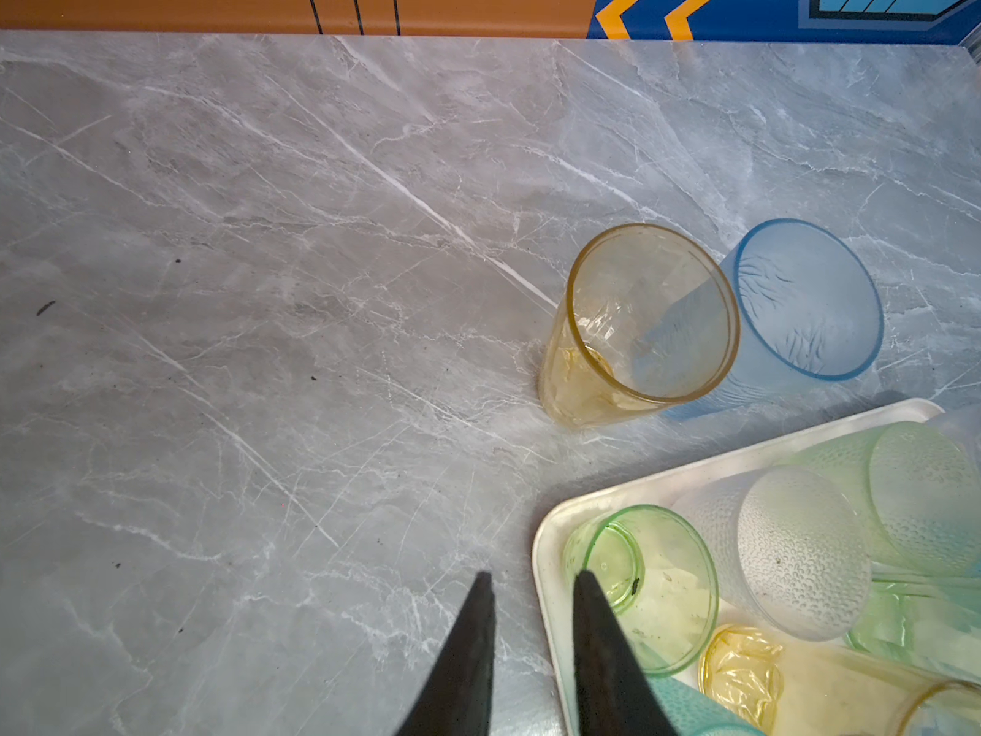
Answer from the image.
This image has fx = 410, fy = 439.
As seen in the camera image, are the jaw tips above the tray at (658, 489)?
no
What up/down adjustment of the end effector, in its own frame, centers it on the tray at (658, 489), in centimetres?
12.6 centimetres down
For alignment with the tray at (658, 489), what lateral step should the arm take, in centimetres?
9.2 centimetres right
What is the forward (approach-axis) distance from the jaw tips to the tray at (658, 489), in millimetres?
168 millimetres
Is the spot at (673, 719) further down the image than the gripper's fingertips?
yes
